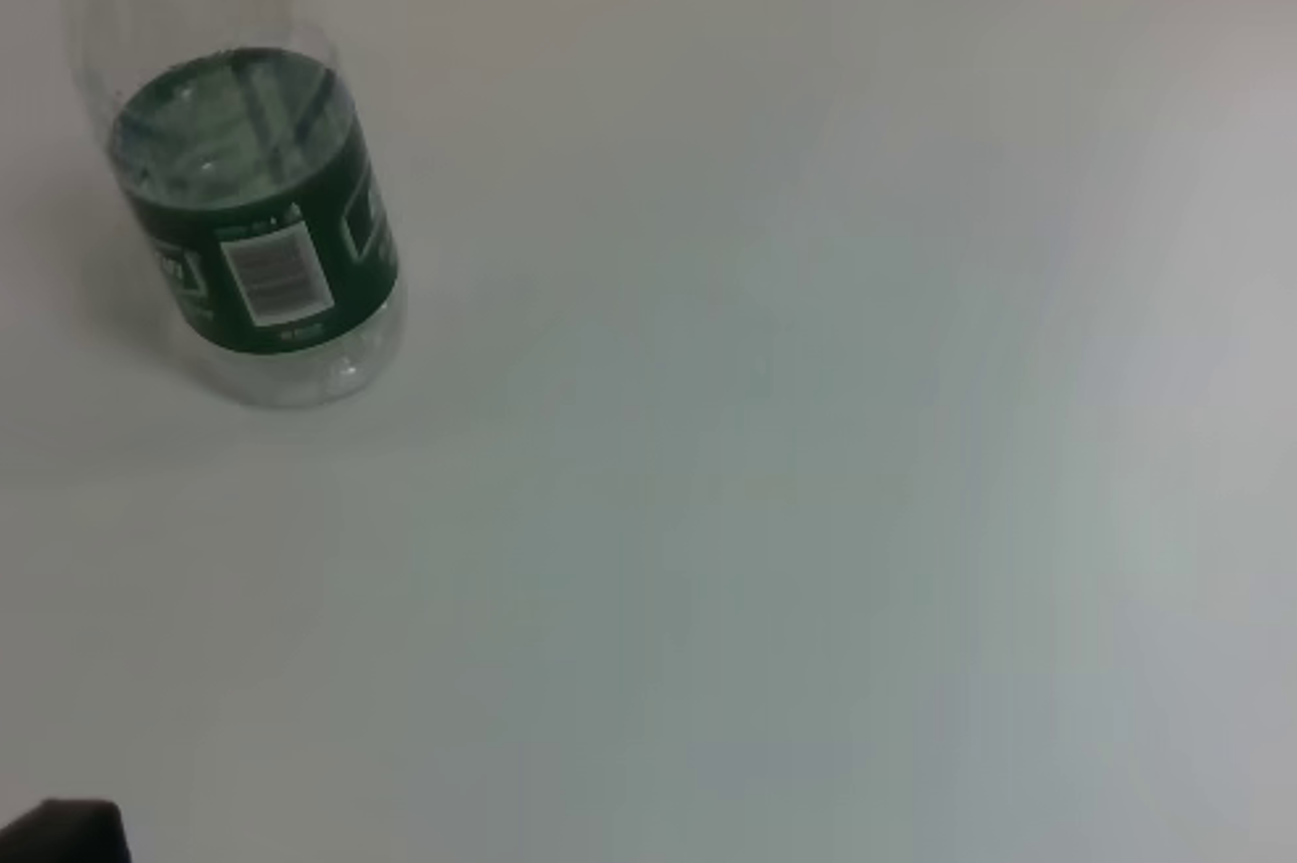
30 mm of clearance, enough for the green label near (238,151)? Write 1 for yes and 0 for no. 0
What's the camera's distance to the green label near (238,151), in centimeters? 36.7 cm
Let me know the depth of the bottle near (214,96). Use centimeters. 35.9 cm
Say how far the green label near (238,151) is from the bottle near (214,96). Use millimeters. 13 mm
